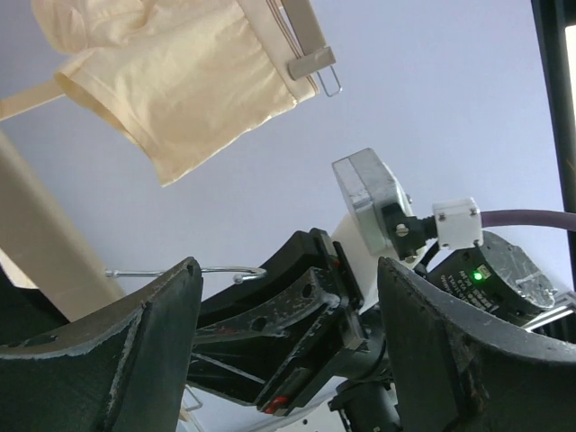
Estimate the depth separation of the spot at 407,76 relative to the spot at 387,207. Depth difference is 52.3 cm.
What's the range from the camera to the spot at 514,63? Roughly 71.6 cm from the viewpoint.
How far back from the lens is the spot at 477,146? Depth: 76.0 cm.
Please tell me whether the spot at 106,131 or the spot at 310,289 is farther from the camera. The spot at 106,131, I'd say.
What depth would a depth sensor at the camera report for the spot at 558,181? That's 80.7 cm.
Using depth, how far is the spot at 514,63 from the spot at 106,131? Estimated: 74.7 cm.
